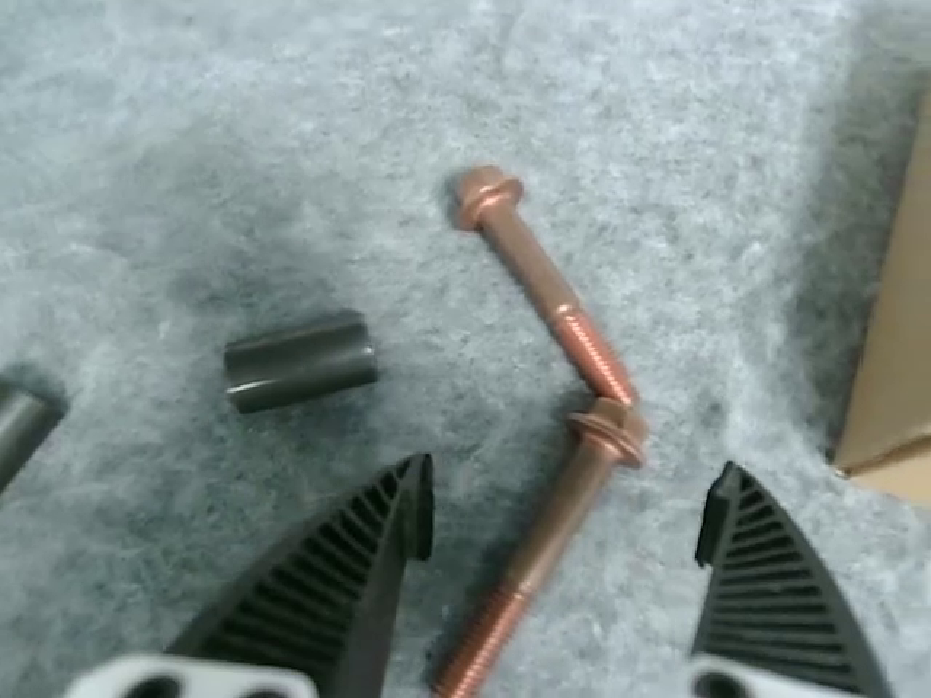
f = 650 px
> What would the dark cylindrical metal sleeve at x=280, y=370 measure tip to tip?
3 cm
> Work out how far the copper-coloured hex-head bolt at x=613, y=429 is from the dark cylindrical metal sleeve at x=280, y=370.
8 cm
